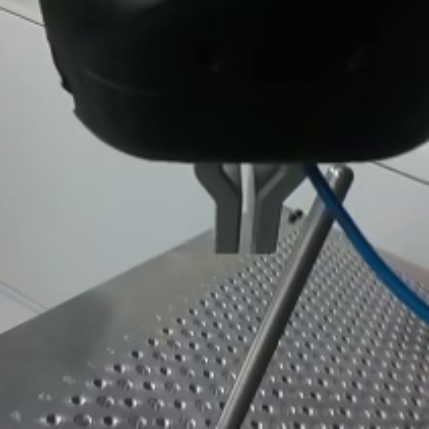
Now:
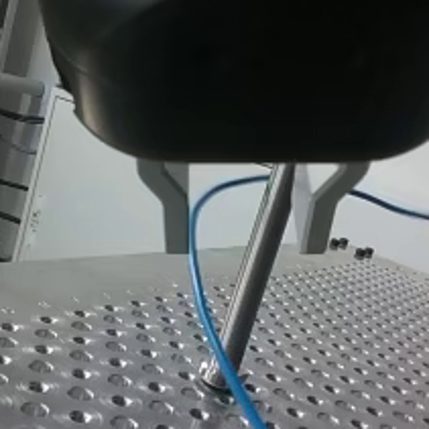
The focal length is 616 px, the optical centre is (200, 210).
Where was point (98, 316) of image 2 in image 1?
[113, 382]
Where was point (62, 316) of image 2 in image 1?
[86, 391]
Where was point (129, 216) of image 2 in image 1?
[53, 129]
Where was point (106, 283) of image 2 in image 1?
[106, 331]
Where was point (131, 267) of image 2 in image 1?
[118, 300]
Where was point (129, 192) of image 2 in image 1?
[53, 104]
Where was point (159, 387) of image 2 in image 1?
out of view
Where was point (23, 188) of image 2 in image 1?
out of view
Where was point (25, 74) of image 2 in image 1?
out of view
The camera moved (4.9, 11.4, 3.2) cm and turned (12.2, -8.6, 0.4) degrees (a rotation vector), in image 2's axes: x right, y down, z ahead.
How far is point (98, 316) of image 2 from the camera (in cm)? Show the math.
Match in image 1: (113, 382)
Lens distortion: small
With the camera's turn undone = (113, 382) rotated by (-12.2, 8.6, -0.4) degrees = (205, 533)
Disparity in y = 533 − 316 = 217 px
Pixels from centre = 533 − 210 = 323 px
Depth = (focal length × move down − pixels from centre × move ahead) ÷ disparity = (616 × 11.4 − 323 × 3.2) ÷ 217 = (7022.4 − 1033.6) ÷ 217 = 5988.8 ÷ 217 = 27.6 cm
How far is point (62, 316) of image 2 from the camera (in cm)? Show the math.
Match in image 1: (86, 391)
Lens distortion: small
With the camera's turn undone = (86, 391) rotated by (-12.2, 8.6, -0.4) degrees = (176, 542)
Disparity in y = 542 − 316 = 226 px
Pixels from centre = 542 − 210 = 332 px
Depth = (focal length × move down − pixels from centre × move ahead) ÷ disparity = (616 × 11.4 − 332 × 3.2) ÷ 226 = (7022.4 − 1062.4) ÷ 226 = 5960 ÷ 226 = 26.4 cm
